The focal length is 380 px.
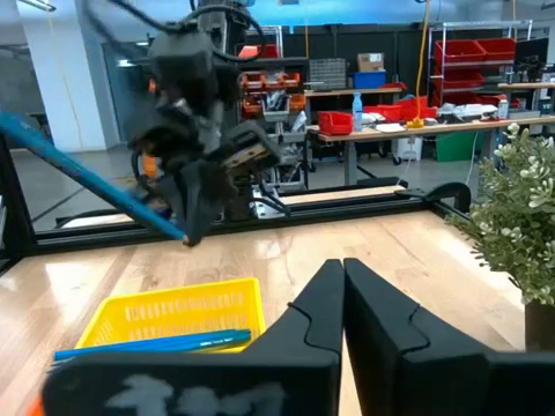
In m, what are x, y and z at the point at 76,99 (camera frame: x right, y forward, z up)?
(-2.526, 4.900, 1.369)

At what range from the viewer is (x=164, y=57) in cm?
37.5

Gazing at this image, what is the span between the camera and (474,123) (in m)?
2.431

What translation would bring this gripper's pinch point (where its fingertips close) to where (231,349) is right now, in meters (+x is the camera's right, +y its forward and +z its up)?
(-0.063, 0.259, -0.119)

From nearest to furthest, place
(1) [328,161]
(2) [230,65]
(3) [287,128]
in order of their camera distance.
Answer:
(2) [230,65] → (3) [287,128] → (1) [328,161]

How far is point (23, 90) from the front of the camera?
4790mm

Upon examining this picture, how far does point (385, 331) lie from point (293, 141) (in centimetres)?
216.3

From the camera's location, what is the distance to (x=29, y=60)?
4713mm

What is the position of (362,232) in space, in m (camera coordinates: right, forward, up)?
(0.145, 0.624, -0.042)

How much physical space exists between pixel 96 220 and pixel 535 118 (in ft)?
9.664

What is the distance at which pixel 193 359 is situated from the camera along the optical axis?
3.5 centimetres

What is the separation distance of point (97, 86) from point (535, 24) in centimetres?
569.4

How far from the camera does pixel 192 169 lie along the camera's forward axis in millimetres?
376

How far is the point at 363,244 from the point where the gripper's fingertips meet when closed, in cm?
49.2

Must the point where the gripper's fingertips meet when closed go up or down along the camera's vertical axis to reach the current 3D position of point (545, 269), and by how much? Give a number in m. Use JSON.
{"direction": "down", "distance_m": 0.023}

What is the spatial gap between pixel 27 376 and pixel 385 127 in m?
2.304

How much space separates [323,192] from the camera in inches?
34.51

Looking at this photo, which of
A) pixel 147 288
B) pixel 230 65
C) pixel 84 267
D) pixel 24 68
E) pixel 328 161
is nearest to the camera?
pixel 230 65

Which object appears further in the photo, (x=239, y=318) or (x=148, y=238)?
(x=148, y=238)

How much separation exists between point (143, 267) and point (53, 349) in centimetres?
18.1

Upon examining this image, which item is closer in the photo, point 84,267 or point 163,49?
point 163,49

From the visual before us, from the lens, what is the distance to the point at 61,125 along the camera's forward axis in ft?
16.254

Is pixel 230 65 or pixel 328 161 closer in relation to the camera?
pixel 230 65

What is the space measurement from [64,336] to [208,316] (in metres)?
0.167

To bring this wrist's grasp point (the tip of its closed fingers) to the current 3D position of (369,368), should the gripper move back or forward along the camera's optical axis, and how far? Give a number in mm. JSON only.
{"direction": "back", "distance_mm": 34}

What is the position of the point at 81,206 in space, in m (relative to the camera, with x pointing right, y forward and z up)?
(-1.764, 3.501, 0.015)

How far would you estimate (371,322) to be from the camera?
0.071 metres
